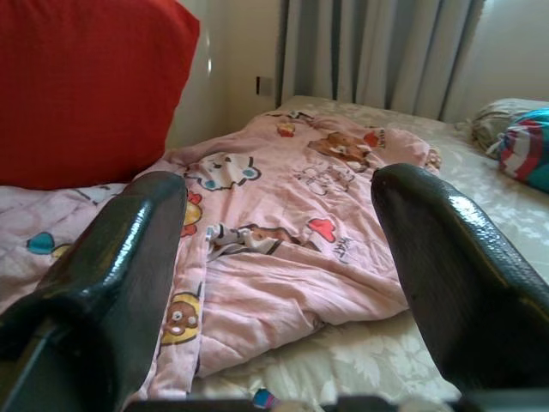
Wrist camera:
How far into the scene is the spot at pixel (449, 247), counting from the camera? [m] approximately 0.065 metres
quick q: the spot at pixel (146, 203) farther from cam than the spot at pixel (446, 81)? no
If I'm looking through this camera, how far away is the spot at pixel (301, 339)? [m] approximately 0.506 metres
